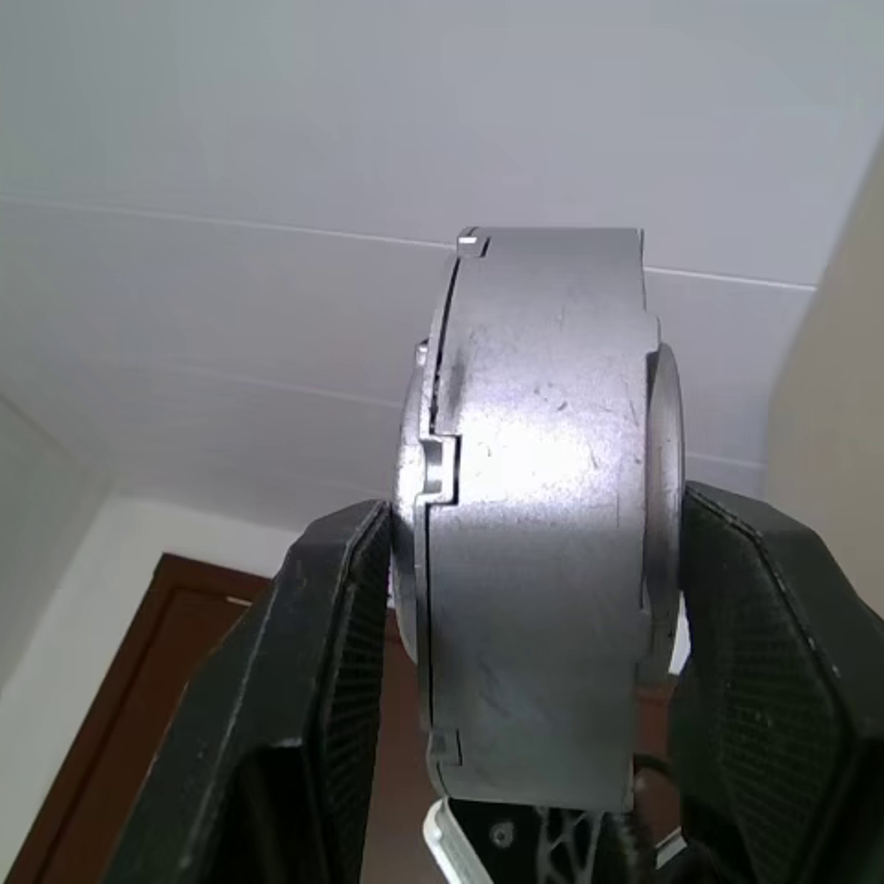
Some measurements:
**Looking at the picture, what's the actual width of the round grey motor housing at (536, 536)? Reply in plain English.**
Just about 0.037 meters.

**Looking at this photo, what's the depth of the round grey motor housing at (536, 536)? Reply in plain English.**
I'd say 0.092 meters.

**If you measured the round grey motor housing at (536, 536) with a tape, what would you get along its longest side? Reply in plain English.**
Probably 0.086 meters.

